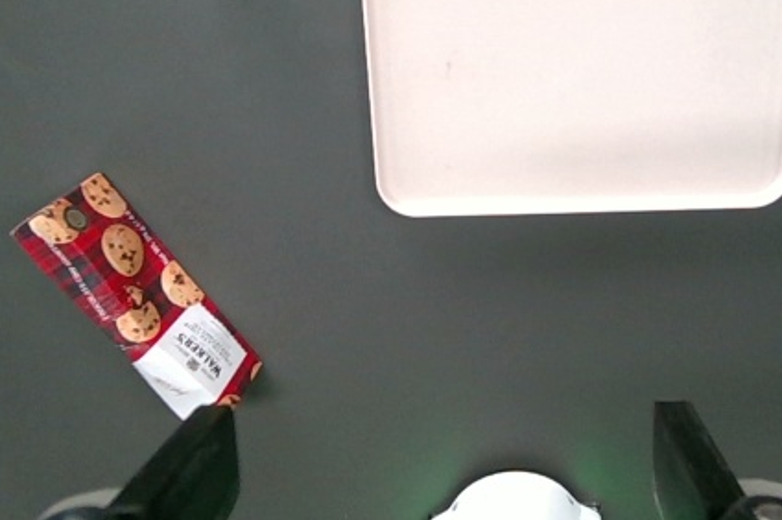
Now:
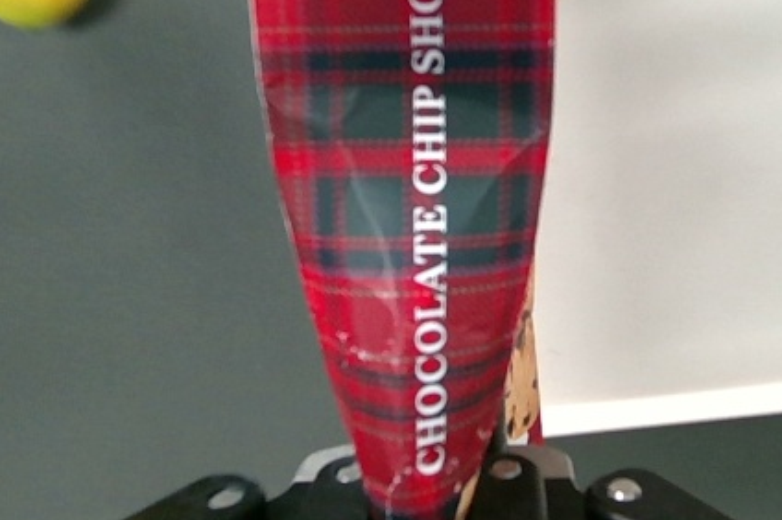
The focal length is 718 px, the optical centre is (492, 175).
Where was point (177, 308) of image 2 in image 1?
[234, 126]
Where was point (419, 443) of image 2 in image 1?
moved
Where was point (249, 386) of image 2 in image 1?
[268, 181]
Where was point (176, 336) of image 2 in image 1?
[229, 144]
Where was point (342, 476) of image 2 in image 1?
on the gripper
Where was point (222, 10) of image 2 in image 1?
out of view
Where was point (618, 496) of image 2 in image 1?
on the gripper
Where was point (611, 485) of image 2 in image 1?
on the gripper
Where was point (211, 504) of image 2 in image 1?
on the gripper
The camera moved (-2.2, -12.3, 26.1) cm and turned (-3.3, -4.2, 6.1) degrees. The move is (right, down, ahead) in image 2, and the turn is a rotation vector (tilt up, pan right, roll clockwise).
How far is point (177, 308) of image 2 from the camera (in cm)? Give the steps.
Match in image 1: (234, 126)
Lens distortion: small
Without the rotation = (234, 126) rotated by (3.3, 4.2, -6.1) degrees = (285, 110)
Shift in y = 110 − 308 = -198 px
Pixels from centre = 110 − 175 = -65 px
Depth = (focal length × move down − pixels from centre × move ahead) / shift = (718 × (-12.3) − (-65) × 26.1) / (-198) = (-8831.4 − (-1696.5)) / (-198) = -7134.9 / (-198) = 36.0 cm
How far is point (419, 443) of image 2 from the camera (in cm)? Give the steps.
Match in image 1: it moved, so can't triangulate
Depth by eye ≈ 9.3 cm
